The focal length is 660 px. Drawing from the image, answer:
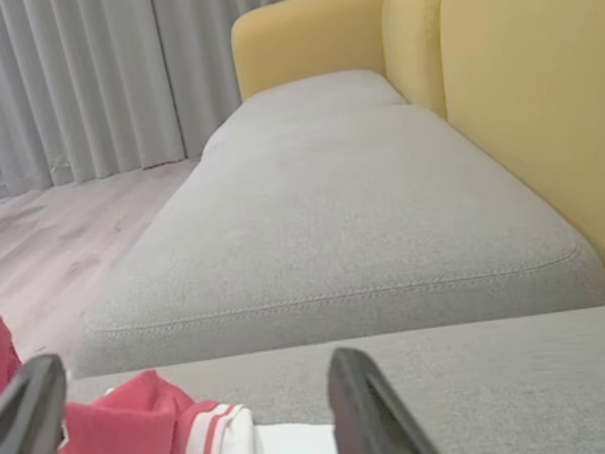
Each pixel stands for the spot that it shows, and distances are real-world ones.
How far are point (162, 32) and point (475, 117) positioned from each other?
112.34 inches

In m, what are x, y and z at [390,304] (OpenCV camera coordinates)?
(0.084, 0.077, 0.655)

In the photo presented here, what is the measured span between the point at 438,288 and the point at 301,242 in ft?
0.552

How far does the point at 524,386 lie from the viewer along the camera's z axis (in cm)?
37.4

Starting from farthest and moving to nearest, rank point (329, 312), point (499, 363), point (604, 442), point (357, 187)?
point (357, 187) > point (329, 312) > point (499, 363) > point (604, 442)

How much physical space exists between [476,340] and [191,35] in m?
3.610

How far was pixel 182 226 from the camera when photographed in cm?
93.6

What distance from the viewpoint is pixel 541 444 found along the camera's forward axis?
12.61 inches

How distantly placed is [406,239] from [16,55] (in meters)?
3.705

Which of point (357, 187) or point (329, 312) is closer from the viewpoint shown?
point (329, 312)

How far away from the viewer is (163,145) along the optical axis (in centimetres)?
394.8

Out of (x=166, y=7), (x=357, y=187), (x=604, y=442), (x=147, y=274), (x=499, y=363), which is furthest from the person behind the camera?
(x=166, y=7)

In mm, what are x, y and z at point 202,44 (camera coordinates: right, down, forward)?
(-574, -1020, 3814)

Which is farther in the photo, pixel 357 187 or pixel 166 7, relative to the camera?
pixel 166 7

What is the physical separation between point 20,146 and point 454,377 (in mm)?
4032

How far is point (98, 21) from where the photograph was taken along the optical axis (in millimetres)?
3768

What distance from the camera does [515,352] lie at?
42.1 centimetres

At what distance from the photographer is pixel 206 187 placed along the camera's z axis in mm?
1137

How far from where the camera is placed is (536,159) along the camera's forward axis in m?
0.933

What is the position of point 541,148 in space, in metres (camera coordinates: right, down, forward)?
(0.297, -0.095, 0.910)

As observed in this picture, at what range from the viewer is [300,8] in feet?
9.612

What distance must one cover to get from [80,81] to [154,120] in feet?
1.607
